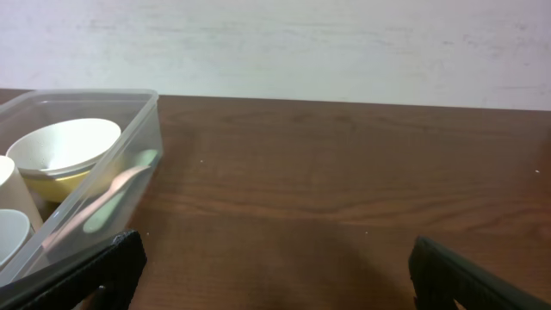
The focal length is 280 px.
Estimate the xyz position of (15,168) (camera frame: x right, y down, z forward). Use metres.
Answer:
(-0.234, 0.013, 0.251)

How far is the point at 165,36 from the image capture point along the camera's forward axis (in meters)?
0.54

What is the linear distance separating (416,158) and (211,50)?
0.42m

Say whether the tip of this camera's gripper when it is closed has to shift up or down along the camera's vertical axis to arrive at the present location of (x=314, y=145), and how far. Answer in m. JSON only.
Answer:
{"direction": "up", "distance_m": 0.048}

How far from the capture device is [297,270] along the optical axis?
10.61 inches

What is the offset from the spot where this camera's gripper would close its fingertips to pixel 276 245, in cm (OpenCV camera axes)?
(0.4, 6.2, 19.9)

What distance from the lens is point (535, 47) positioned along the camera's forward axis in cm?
48.2

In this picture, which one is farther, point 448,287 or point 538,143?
point 538,143

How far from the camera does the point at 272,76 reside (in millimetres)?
560

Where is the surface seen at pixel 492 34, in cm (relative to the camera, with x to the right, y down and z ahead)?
(37.5, -20.5, 47.4)

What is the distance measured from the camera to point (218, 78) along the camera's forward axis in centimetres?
57.5

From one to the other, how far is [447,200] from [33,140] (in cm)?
52.4

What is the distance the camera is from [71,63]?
0.59 metres

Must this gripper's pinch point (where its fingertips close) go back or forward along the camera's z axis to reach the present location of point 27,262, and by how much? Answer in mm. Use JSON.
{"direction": "forward", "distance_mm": 71}

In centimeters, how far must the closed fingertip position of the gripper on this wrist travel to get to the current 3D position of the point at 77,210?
18.6

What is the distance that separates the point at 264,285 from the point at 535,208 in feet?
1.13

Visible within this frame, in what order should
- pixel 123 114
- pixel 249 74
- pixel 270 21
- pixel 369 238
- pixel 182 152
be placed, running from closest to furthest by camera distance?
1. pixel 369 238
2. pixel 123 114
3. pixel 182 152
4. pixel 270 21
5. pixel 249 74

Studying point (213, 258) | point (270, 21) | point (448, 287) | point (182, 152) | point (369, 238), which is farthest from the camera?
point (270, 21)

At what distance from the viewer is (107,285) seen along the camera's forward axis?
0.254 feet

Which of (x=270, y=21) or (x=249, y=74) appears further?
(x=249, y=74)

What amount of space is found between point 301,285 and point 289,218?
8.4 centimetres

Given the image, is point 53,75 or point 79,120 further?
point 53,75

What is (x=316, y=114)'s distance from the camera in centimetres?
53.9

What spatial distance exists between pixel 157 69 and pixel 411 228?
54.4 cm

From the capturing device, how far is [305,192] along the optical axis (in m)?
0.36

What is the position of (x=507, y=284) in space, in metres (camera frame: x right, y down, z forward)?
(0.053, 0.030, 0.063)

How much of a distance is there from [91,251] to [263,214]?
0.26m
